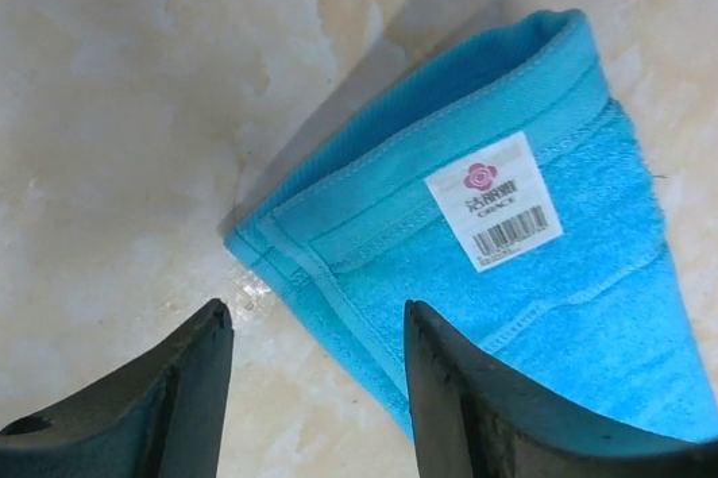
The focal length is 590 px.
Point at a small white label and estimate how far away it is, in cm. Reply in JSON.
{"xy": [487, 187], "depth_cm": 17.1}
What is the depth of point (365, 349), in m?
0.204
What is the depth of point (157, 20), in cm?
15.4
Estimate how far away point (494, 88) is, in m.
0.153
